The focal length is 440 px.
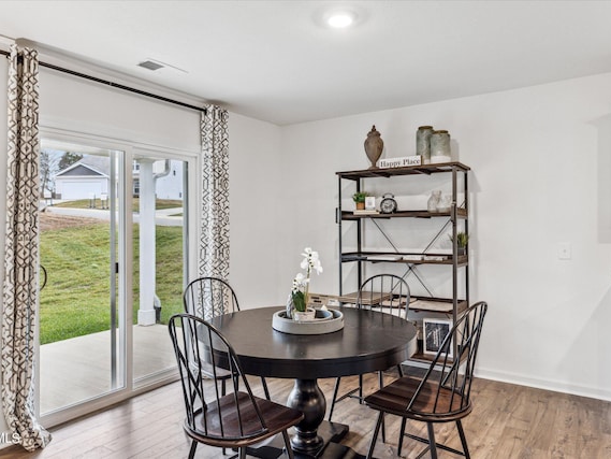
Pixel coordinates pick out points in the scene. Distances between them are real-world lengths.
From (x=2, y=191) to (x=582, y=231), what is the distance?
412 centimetres

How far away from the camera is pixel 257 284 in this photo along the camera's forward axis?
15.4 ft

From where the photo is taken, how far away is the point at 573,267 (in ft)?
11.3

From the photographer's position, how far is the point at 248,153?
4.63 metres

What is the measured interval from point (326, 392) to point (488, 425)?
1.21m

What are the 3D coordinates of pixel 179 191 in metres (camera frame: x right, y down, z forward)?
(-1.15, -0.34, 3.97)

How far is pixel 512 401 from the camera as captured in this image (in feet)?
10.8

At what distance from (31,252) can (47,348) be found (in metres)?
0.75

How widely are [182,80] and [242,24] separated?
44.9 inches

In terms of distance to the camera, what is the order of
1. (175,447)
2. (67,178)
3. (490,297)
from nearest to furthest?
1. (175,447)
2. (67,178)
3. (490,297)

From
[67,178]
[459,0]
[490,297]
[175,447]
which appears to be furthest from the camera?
[490,297]

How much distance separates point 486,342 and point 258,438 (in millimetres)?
2692

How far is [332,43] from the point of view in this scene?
9.04 feet

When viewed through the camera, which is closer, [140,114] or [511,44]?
[511,44]

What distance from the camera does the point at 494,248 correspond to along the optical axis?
3.79 metres

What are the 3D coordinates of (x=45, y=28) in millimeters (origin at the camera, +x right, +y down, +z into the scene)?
(-1518, -1173, 2548)

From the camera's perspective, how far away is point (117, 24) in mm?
2490

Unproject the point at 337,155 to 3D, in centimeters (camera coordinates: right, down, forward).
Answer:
(34, -80, 467)

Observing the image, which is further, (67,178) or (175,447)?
(67,178)

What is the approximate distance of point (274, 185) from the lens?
4978 mm

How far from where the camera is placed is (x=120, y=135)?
11.0ft

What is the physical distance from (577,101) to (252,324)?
119 inches

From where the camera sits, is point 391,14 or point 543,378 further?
point 543,378
